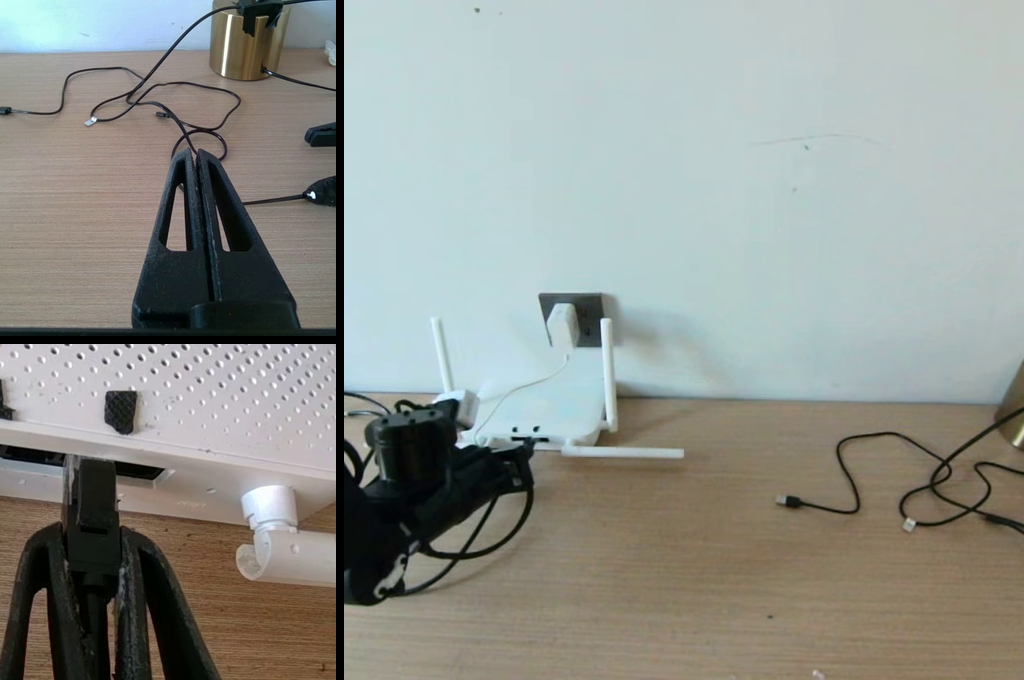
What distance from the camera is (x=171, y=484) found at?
0.551ft

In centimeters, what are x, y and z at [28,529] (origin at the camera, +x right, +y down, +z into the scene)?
(-4.1, 0.5, 16.2)

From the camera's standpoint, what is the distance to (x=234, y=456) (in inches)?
6.39

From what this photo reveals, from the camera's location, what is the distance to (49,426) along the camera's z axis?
0.138m

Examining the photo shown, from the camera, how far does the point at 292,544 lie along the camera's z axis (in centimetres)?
17.0

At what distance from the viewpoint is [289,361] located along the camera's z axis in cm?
18.4

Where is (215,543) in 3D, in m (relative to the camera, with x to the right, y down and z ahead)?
(0.015, 0.011, 0.193)

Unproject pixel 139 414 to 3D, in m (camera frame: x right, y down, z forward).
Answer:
(-0.008, -0.025, 0.152)

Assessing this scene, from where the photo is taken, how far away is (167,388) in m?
0.159

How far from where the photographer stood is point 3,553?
0.503ft

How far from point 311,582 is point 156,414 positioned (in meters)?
0.067

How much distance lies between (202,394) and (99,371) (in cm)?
3.0

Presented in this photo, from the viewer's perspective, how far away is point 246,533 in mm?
201

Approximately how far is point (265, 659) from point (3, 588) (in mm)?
85

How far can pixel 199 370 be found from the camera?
6.54 inches
